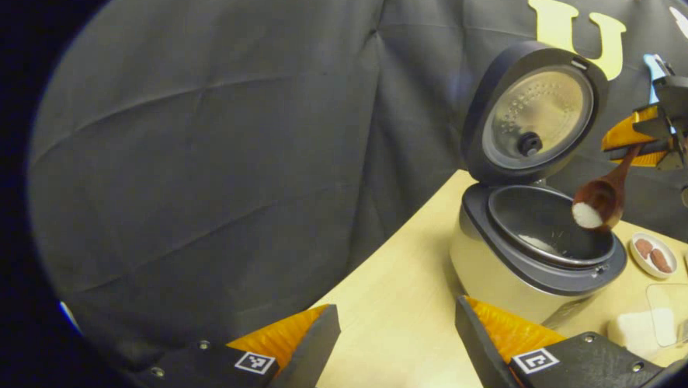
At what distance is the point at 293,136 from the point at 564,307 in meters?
0.781

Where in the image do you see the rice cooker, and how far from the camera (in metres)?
(532, 255), 0.220 metres

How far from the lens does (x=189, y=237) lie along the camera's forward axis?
0.612 metres

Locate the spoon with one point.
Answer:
[602,200]

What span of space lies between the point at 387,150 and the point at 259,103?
0.556 m

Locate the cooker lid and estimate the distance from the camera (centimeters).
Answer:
(532, 111), 27.6 centimeters

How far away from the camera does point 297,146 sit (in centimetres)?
75.7

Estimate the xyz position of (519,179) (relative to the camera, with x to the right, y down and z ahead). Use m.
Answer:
(0.312, -0.030, 0.365)

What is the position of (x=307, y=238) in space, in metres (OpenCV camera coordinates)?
(-0.139, 0.186, 0.913)

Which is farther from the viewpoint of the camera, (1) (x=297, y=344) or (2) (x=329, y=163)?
(2) (x=329, y=163)

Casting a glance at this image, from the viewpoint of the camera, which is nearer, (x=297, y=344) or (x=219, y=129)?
(x=297, y=344)

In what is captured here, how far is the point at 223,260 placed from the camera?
71.0 cm

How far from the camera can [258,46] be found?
537mm

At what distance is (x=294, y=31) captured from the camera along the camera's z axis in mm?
575

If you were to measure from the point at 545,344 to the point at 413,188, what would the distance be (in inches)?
38.14

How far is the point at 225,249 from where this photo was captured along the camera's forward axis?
70.6cm

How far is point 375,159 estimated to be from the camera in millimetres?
1020

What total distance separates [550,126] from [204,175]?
0.786 m

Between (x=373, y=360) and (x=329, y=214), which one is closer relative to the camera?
(x=373, y=360)

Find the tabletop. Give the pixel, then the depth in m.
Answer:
(396, 305), 0.349 m

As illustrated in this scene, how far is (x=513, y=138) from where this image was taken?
319 mm
